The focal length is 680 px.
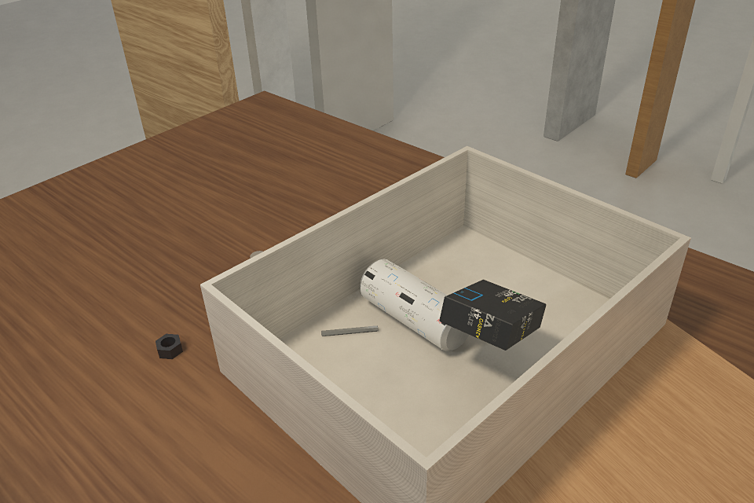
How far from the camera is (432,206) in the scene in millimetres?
864

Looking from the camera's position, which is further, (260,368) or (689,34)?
(689,34)

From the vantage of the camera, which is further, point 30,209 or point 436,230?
point 30,209

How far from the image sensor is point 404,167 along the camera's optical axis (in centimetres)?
108.3

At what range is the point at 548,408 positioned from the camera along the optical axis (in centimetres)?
60.5

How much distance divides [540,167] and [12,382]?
1956mm

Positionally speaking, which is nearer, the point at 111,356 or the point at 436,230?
the point at 111,356

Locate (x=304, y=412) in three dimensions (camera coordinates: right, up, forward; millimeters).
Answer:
(-65, -143, 600)

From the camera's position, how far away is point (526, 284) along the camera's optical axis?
827 mm

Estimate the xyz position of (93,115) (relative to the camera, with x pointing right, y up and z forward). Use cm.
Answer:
(-118.9, 57.2, 283.7)

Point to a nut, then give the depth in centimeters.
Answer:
(170, 350), 73.8 centimeters

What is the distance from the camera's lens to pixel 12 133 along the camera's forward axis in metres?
2.716

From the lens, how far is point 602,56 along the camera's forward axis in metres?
2.534

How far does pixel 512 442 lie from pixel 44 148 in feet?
8.252

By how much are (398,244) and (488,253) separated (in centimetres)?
12.3

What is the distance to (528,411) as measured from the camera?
1.877 feet

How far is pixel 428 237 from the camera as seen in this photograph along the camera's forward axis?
0.887 m

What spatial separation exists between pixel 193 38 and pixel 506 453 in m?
1.302
